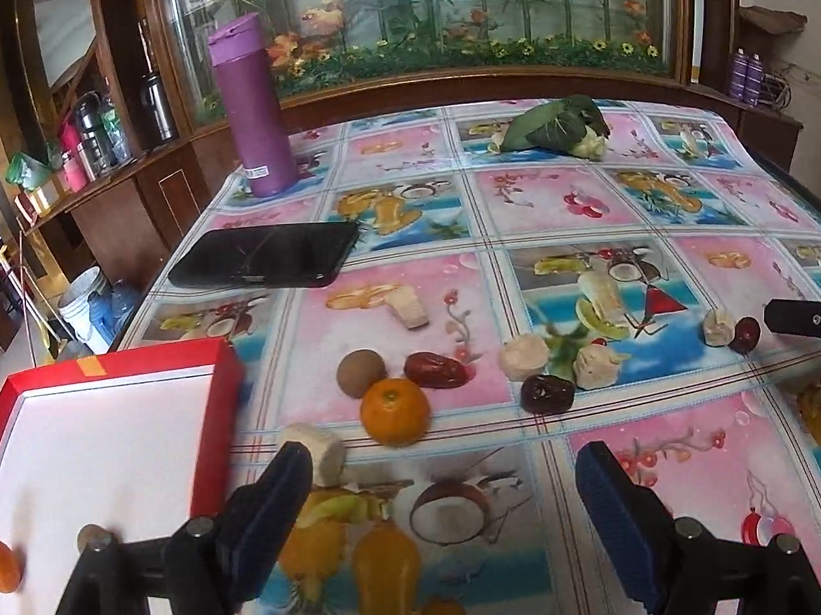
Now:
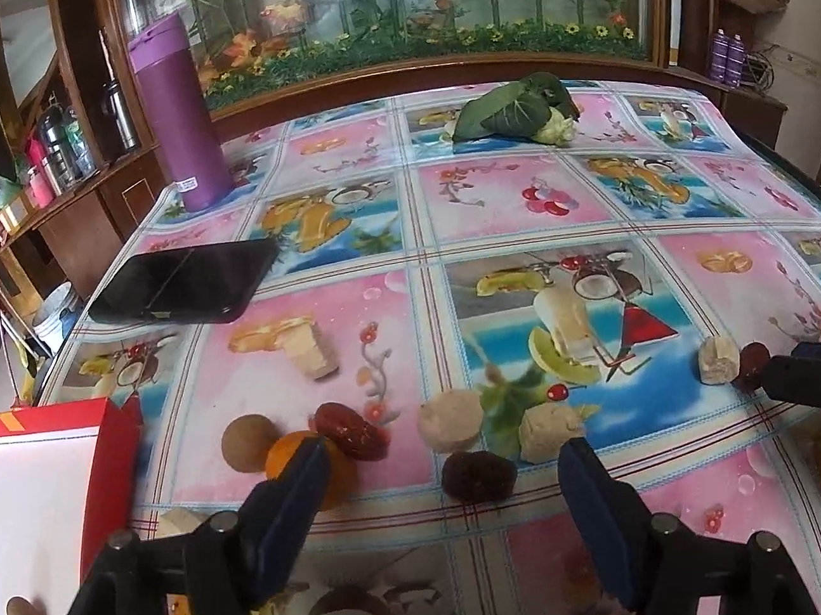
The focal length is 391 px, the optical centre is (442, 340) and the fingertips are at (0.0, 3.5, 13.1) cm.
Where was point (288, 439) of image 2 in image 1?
[394, 370]
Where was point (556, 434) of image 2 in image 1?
[603, 365]
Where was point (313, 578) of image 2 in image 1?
[417, 475]
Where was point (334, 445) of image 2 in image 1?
[431, 376]
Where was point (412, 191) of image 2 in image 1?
[471, 191]
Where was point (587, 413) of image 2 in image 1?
[621, 358]
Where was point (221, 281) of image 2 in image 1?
[312, 253]
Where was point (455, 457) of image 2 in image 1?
[528, 381]
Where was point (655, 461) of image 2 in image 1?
[673, 394]
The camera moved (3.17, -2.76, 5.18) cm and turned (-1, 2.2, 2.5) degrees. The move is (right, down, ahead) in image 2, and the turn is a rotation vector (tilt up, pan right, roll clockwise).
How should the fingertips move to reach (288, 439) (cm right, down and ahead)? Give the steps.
In image 1: (394, 370)
Lens distortion: too large to triangulate
Depth ≈ 13.3 cm
Right of the camera ≈ -5.7 cm
Down from the camera ≈ 3.6 cm
From the fingertips = (right, down, depth) − fingertips = (-5.7, 3.6, 13.3) − (0.0, 3.5, 13.1) = (-5.7, 0.1, 0.2) cm
Between the fingers? no
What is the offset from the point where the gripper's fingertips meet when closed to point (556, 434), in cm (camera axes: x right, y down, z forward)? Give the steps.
In image 1: (603, 365)
Lens distortion: small
Corrected for the turn = (603, 365) rotated by (1, -2.2, -2.5) degrees = (586, 351)
Shift in y = 351 − 434 = -83 px
Pixels from centre = 351 − 340 = 11 px
Depth = (focal length × move down − pixels from centre × move ahead) ÷ shift = (391 × (-2.76) − 11 × 5.18) ÷ (-83) = (-1079.16 − 56.98) ÷ (-83) = -1136.14 ÷ (-83) = 13.7 cm
Right of the camera ≈ 4.2 cm
Down from the camera ≈ 3.5 cm
From the fingertips = (right, down, depth) − fingertips = (4.2, 3.5, 13.7) − (0.0, 3.5, 13.1) = (4.2, 0.0, 0.6) cm
Between the fingers? maybe
